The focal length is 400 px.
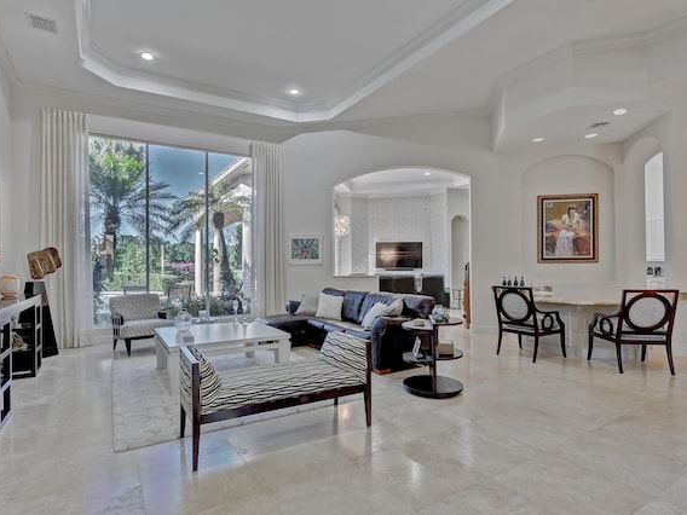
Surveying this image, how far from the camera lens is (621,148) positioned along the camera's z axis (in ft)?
21.8

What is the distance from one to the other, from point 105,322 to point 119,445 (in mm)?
4415

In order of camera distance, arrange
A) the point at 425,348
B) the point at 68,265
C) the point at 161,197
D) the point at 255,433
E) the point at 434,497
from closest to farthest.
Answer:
1. the point at 434,497
2. the point at 255,433
3. the point at 425,348
4. the point at 68,265
5. the point at 161,197

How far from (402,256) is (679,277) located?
278 inches

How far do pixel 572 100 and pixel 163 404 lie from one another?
549 centimetres

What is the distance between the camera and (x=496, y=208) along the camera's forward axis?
23.1 feet

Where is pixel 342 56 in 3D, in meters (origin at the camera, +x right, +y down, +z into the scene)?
(-0.01, -2.71, 5.43)

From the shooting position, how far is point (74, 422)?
10.5 ft

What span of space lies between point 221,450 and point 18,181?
532cm

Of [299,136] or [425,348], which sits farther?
[299,136]

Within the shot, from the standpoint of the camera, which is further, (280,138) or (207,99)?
(280,138)

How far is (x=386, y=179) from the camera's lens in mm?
10962

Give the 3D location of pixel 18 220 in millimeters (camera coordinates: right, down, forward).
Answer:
(-4612, -524, 5603)

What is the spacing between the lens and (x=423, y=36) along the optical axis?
4.85 metres

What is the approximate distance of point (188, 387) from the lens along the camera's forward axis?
2.68 m

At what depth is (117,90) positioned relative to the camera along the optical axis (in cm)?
584

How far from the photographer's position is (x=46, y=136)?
573 cm

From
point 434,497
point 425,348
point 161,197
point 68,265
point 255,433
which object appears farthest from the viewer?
point 161,197

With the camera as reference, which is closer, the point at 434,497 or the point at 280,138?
the point at 434,497

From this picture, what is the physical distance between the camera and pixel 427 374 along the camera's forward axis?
4.58m

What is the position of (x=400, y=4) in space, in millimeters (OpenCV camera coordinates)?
(603, -2673, 4262)

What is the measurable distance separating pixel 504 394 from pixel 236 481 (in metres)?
2.66

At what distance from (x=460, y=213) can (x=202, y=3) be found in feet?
28.0
